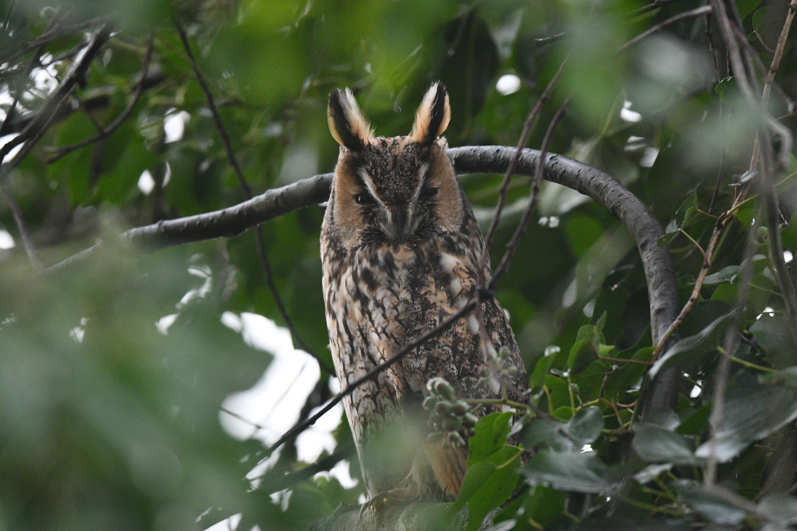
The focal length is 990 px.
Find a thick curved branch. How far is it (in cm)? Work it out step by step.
Pixel: (461, 165)
Edges: (45, 270), (657, 222)
Span in pixels = sqrt((657 - 45)^2 + (270 - 222)^2) = 614 px
Actual span: about 46.3 cm
Depth = focal length * actual span / span in pixels = 990 * 46.3 / 614 = 74.7 cm
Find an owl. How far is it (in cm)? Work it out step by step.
Pixel: (404, 295)
Edges: (350, 91), (420, 496)
Span in pixels = sqrt((420 - 350)^2 + (496 - 91)^2) = 411 px
Actual span: about 32.0 cm
Depth = focal length * actual span / span in pixels = 990 * 32.0 / 411 = 77.1 cm
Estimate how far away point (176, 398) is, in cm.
44.5
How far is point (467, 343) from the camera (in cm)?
74.6
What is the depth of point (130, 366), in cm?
45.2
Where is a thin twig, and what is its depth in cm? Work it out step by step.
Pixel: (247, 195)
Edges: (178, 23), (328, 374)
Span in pixels = sqrt((328 - 178)^2 + (374 - 23)^2) = 382 px
Actual span: about 32.2 cm
Depth = focal length * actual span / span in pixels = 990 * 32.2 / 382 = 83.5 cm
